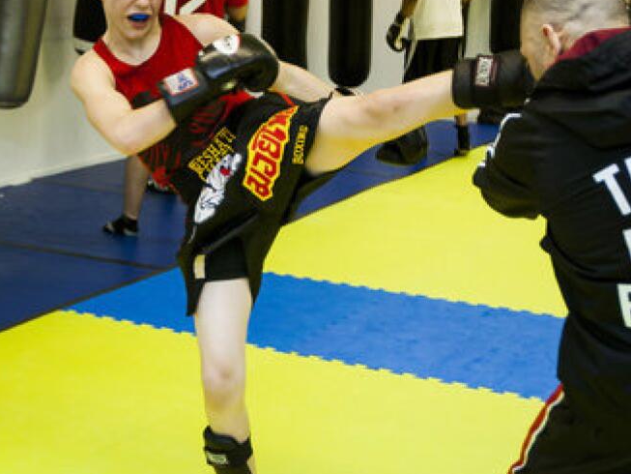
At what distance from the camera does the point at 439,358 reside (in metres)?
3.68

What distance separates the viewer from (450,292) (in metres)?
4.37

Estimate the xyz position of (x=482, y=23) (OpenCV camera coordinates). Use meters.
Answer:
(1.34, -1.71, 8.84)

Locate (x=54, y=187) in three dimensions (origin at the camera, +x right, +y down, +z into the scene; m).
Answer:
(-1.42, -0.27, 6.18)

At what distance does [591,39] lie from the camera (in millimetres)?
1550

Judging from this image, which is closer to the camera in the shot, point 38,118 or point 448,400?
point 448,400

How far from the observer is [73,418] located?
3.27 metres

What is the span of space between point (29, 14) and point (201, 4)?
0.83 metres

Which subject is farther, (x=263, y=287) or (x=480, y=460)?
(x=263, y=287)

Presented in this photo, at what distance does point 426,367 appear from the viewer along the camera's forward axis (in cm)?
360

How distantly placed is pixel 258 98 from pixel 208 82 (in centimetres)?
43

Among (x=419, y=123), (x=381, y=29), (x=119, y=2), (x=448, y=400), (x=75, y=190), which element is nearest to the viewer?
(x=419, y=123)

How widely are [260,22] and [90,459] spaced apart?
4726 millimetres

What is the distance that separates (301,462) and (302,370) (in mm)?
650

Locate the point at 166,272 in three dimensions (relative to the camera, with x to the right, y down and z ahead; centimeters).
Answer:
(-62, 15, 469)

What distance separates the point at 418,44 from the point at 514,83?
17.0ft

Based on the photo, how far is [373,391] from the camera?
11.2ft

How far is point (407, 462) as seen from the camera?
2947 mm

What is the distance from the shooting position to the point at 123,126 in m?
2.36

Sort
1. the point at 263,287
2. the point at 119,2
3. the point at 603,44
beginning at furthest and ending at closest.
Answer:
the point at 263,287 → the point at 119,2 → the point at 603,44

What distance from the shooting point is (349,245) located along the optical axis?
200 inches

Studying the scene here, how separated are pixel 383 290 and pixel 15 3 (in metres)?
2.38

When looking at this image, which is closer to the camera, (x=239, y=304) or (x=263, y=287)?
(x=239, y=304)
